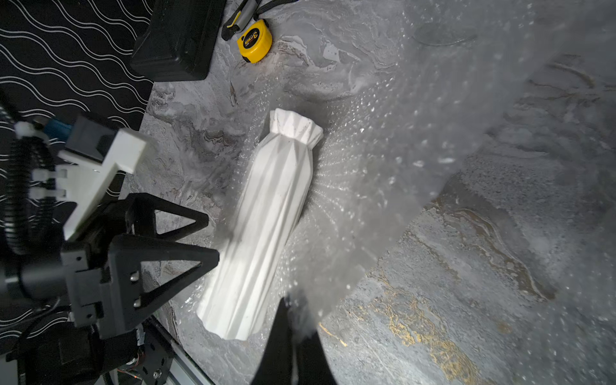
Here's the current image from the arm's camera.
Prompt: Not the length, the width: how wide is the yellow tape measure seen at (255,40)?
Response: around 5.9 centimetres

